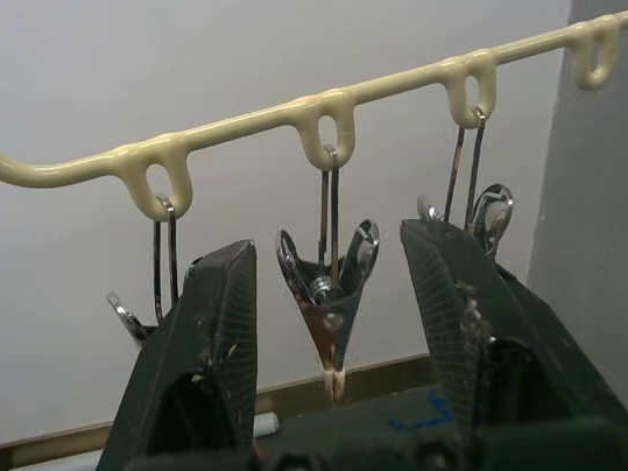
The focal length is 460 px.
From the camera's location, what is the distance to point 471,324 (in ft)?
0.224

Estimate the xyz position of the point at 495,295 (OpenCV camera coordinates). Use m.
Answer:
(0.028, 0.009, 0.072)

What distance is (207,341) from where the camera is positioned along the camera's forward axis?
6.9 cm

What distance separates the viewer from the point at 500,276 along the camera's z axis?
0.248 feet

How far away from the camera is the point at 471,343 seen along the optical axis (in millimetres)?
68

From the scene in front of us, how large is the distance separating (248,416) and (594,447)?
49mm

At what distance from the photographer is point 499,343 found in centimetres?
6.5

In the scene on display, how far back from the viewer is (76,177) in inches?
3.55

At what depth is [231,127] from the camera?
0.100 m

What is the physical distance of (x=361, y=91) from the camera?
0.112m

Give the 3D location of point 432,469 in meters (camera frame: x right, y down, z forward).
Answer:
(0.014, 0.027, 0.055)

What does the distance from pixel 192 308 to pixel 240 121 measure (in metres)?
0.048

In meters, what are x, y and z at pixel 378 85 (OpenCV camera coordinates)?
(0.016, -0.038, 0.116)

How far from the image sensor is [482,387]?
0.068 meters

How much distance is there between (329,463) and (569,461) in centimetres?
2.7
